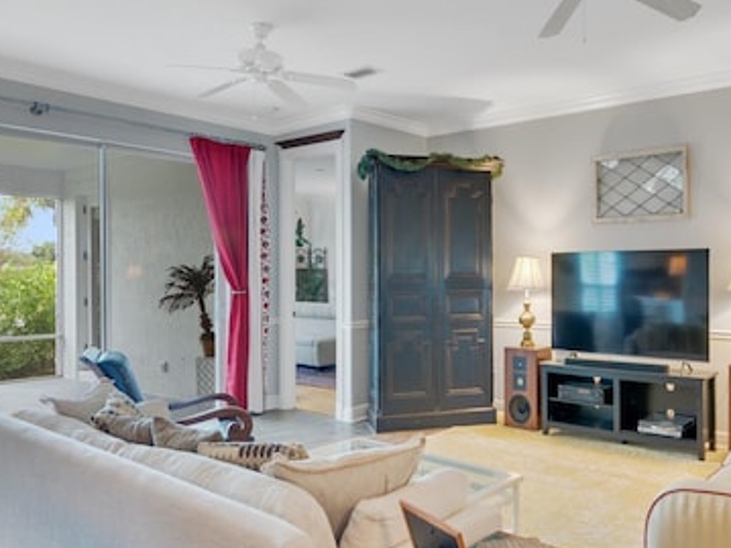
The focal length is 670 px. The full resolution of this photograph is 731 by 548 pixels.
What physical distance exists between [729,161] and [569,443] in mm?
2371

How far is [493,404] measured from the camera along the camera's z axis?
226 inches

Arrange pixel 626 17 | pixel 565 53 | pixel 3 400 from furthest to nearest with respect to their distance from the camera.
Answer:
pixel 3 400, pixel 565 53, pixel 626 17

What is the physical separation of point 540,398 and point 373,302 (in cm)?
157

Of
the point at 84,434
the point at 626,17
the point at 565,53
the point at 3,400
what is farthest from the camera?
the point at 3,400

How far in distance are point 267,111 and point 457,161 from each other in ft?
5.80

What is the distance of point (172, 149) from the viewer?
581 centimetres

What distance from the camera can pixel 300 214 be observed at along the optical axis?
31.9 feet

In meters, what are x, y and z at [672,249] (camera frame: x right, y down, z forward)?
(2.31, -0.18, 4.72)

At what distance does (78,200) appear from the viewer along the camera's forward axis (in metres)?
5.39

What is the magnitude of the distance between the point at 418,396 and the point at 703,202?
2724 mm

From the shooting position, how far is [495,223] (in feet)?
19.4

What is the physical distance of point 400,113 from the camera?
235 inches

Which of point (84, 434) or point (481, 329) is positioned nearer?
point (84, 434)

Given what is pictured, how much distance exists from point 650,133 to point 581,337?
169 cm

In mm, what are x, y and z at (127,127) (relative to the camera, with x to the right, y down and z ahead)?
(-1836, -1159, 5541)

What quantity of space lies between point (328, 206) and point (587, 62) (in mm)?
5582

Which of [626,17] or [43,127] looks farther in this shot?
[43,127]

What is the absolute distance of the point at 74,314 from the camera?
536cm

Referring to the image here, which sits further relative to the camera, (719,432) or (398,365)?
(398,365)

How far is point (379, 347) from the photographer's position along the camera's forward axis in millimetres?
5492

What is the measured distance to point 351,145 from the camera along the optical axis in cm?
583

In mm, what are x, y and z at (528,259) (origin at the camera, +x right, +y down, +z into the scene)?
(1356, -118, 5357)
